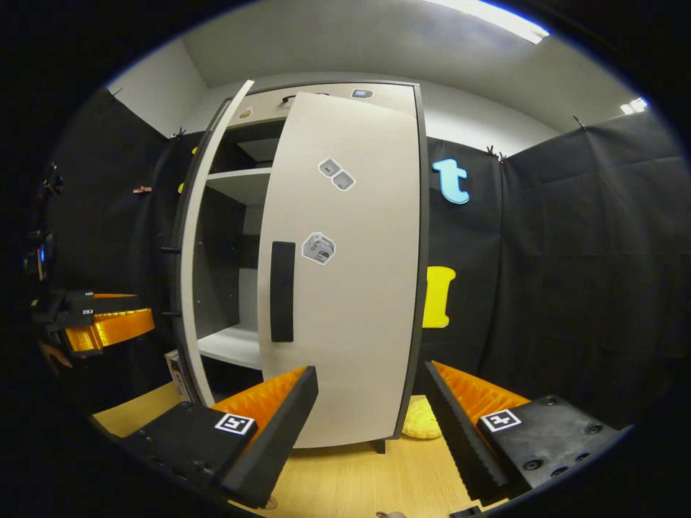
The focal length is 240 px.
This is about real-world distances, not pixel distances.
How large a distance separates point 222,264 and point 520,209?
127.7 centimetres

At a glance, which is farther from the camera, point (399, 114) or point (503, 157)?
point (503, 157)

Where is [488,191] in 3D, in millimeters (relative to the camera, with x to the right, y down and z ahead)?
(747, -419, 1000)

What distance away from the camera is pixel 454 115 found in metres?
1.107

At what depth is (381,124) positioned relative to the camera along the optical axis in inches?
14.76

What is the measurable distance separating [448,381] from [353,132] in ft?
1.408

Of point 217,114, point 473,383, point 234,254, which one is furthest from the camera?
point 234,254

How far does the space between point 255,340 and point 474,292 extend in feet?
3.225

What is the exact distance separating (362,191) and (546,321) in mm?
948

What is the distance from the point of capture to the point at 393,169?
1.248 ft

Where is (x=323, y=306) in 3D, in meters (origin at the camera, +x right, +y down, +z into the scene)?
(-0.035, 0.083, 0.351)

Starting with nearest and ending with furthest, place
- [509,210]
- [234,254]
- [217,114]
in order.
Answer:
[217,114]
[234,254]
[509,210]

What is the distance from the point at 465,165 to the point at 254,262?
113.1cm

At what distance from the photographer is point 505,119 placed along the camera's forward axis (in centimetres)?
110.6

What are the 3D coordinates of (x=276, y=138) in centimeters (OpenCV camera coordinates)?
(-19.7, -37.7, 53.7)

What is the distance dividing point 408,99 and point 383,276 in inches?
18.63

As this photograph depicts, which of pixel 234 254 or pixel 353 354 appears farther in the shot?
pixel 234 254

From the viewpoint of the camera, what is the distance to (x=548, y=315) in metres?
0.649

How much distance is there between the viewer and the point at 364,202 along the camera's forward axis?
36.6cm

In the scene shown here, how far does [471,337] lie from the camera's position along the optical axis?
98.4cm

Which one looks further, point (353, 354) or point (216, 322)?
point (216, 322)

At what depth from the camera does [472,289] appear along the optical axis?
991mm

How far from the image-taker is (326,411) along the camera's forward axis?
35.4cm
